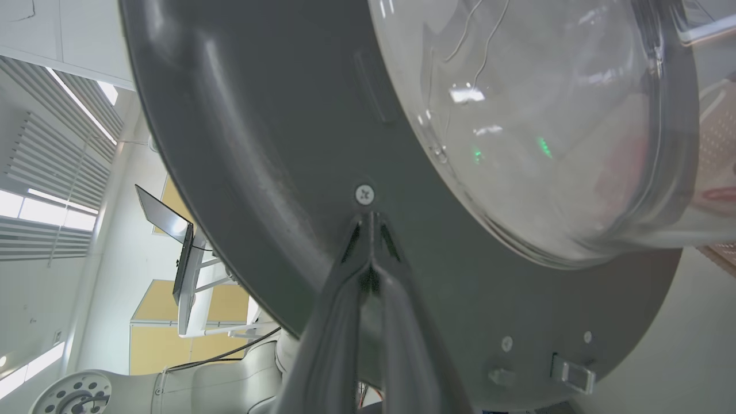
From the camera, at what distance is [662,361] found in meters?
0.431

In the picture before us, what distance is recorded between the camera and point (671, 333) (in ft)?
1.415

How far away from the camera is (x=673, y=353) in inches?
16.66
